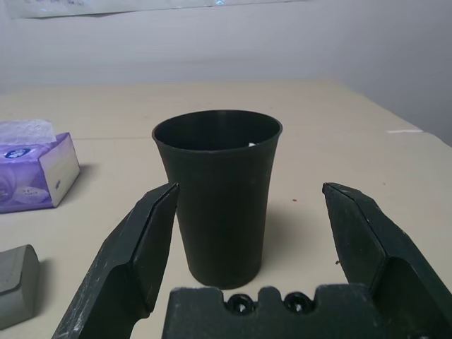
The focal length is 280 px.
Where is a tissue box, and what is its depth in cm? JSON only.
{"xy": [38, 173], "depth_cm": 29.6}
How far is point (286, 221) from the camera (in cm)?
27.9
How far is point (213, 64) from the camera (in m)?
1.286
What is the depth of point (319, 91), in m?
0.821
